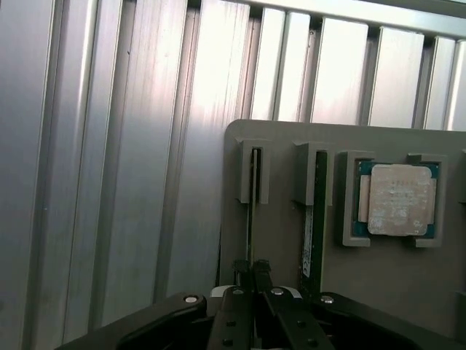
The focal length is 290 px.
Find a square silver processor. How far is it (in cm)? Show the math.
Pixel: (402, 193)
Endpoints: (399, 236), (404, 164)
Size in pixels = sqrt((404 - 399)^2 + (236 - 164)^2) = 72 px
True size: about 4.4 cm
Distance = focal length * true size / size in pixels = 290 * 4.4 / 72 = 17.7 cm
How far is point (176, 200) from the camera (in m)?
0.185
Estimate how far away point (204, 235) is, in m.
0.187
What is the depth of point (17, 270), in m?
0.179
